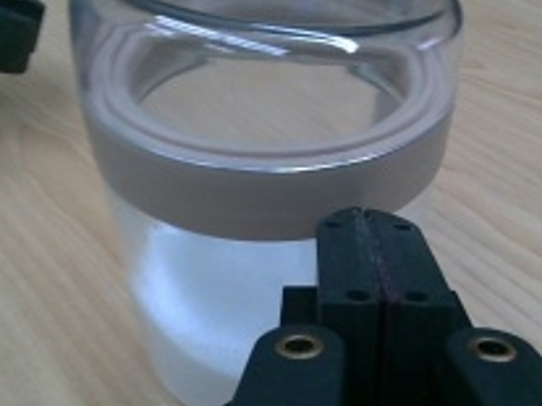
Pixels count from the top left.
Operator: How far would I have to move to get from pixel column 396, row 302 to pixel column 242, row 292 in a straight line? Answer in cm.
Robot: about 7.9 cm
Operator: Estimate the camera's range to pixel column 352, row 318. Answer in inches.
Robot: about 3.1 in
